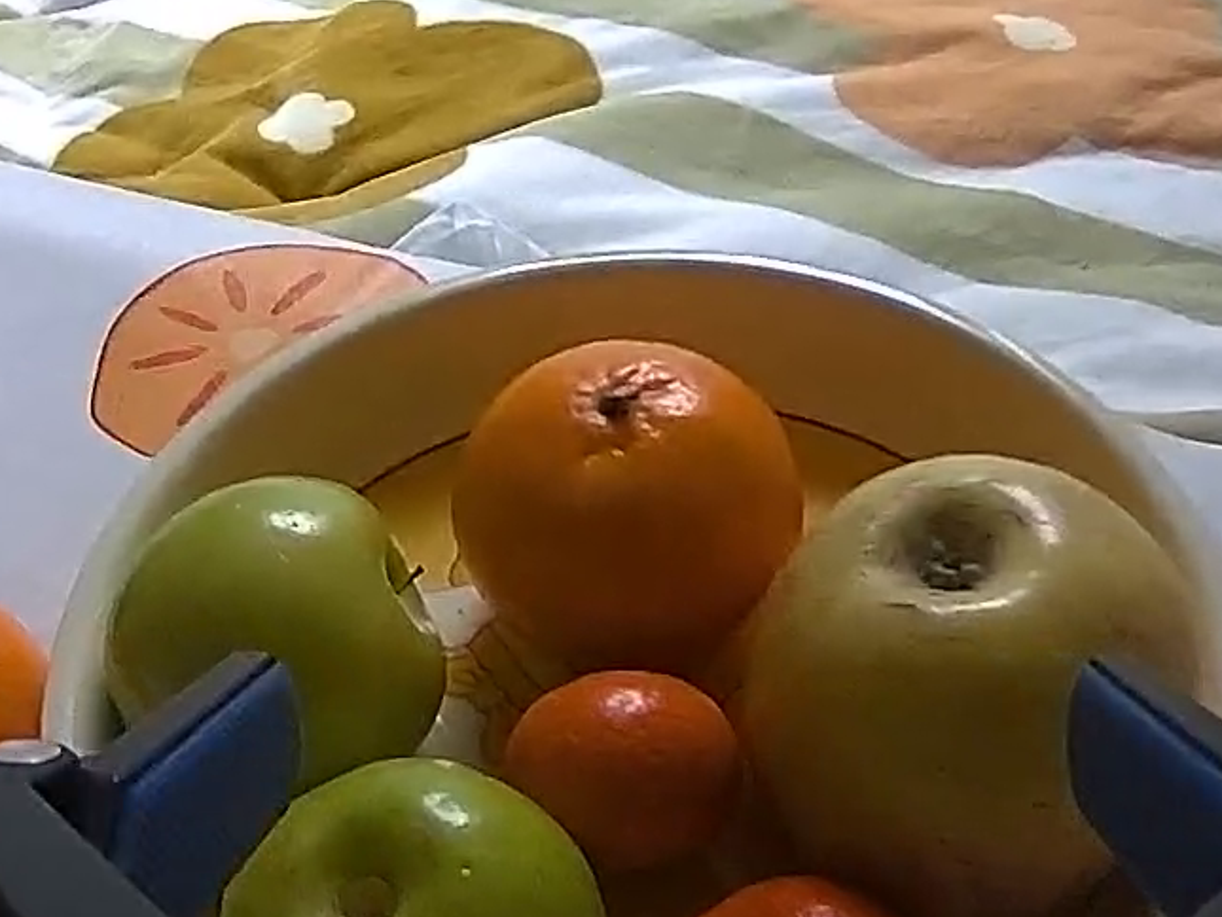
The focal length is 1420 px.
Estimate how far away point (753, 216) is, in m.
0.655
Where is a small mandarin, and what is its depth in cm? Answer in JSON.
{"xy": [620, 766], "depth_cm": 20.0}
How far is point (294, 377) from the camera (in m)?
0.269
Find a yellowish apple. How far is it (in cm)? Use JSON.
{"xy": [957, 694], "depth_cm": 18.4}
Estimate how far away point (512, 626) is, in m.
0.239
